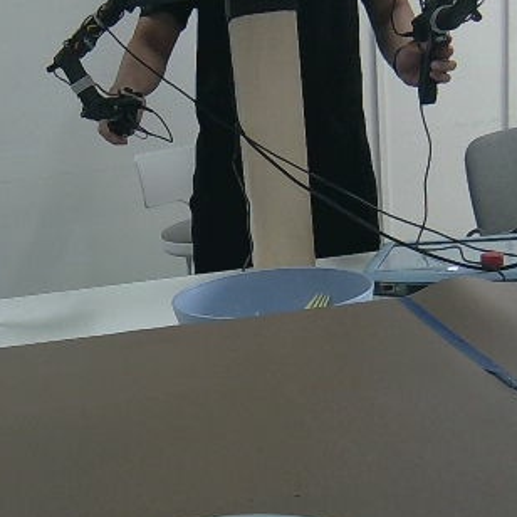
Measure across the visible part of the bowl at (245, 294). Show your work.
Real size ~ 19.9 cm
Edge pixels: (172, 303), (370, 278)
Size in pixels = sqrt((370 - 172)**2 + (303 - 278)**2) = 200 px
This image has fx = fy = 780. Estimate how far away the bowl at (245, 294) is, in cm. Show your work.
Depth = focal length * real size / size in pixels = 780 * 19.9 / 200 = 77.6 cm
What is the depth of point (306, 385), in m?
0.496
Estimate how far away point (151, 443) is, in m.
0.440
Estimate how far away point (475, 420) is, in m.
0.419
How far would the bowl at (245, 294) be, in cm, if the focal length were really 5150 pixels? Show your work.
Depth = focal length * real size / size in pixels = 5150 * 19.9 / 200 = 512.4 cm
